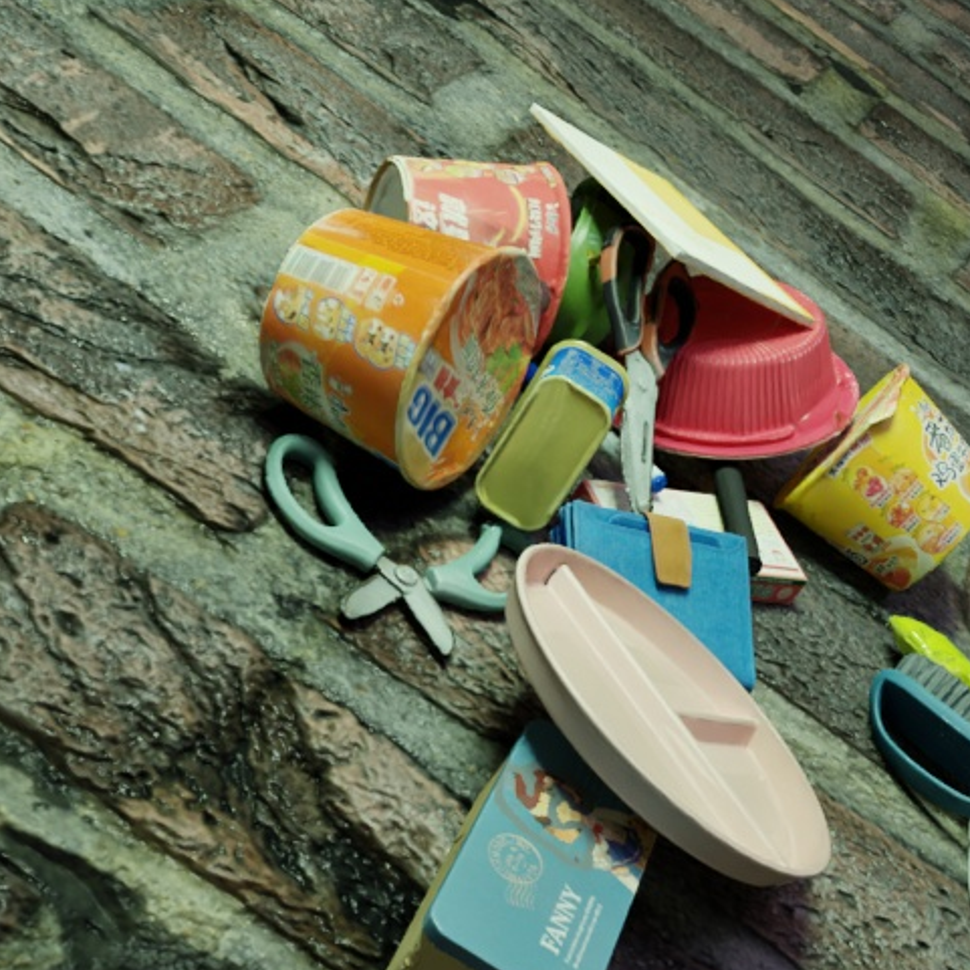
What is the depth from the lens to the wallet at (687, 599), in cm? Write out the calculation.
Opposite edges: (556, 516), (756, 671)
Actual span parallel to the image plane: about 15.2 cm
Span in the image = sqrt((756 - 556)^2 + (671 - 516)^2) = 253 px
Focal length: about 1850 px
Depth = focal length * actual span / span in the image = 1850 * 15.2 / 253 = 111.1 cm
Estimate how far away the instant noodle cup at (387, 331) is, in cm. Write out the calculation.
Opposite edges: (277, 273), (518, 393)
Actual span parallel to the image plane: about 15.8 cm
Span in the image = sqrt((518 - 277)^2 + (393 - 273)^2) = 269 px
Depth = focal length * actual span / span in the image = 1850 * 15.8 / 269 = 108.7 cm
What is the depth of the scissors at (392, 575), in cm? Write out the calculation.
Opposite edges: (265, 488), (506, 601)
Actual span parallel to the image plane: about 15.4 cm
Span in the image = sqrt((506 - 265)^2 + (601 - 488)^2) = 266 px
Depth = focal length * actual span / span in the image = 1850 * 15.4 / 266 = 107.1 cm
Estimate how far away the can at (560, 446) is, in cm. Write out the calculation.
Opposite edges: (600, 350), (501, 521)
Actual span parallel to the image plane: about 12.0 cm
Span in the image = sqrt((600 - 501)^2 + (521 - 350)^2) = 198 px
Depth = focal length * actual span / span in the image = 1850 * 12.0 / 198 = 112.1 cm
